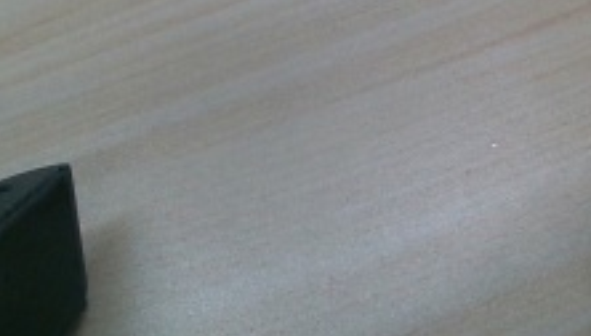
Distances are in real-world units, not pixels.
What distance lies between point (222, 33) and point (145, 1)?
0.025 metres

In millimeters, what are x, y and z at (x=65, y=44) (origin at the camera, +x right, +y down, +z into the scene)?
(-62, -33, 155)

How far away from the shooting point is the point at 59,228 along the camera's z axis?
90 millimetres

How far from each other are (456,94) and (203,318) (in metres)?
0.083

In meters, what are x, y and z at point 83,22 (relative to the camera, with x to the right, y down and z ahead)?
(-0.058, -0.040, 0.158)

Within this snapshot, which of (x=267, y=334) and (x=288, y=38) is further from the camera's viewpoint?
(x=288, y=38)

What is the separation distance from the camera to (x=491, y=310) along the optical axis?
0.128m

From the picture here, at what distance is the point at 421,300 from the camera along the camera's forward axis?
0.129 metres

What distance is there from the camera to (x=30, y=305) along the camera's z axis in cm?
8.3

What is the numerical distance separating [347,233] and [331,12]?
0.063 m

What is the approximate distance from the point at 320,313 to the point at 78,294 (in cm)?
5.3

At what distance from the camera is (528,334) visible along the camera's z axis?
0.126 metres

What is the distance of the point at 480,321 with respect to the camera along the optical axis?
12.7cm

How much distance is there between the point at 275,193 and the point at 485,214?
5.0 cm

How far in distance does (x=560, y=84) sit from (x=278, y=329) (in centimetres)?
9.5

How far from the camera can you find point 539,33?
0.510 feet

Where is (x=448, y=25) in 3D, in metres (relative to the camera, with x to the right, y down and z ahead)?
(0.042, -0.039, 0.156)

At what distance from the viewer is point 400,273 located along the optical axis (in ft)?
0.431

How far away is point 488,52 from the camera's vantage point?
6.03 inches
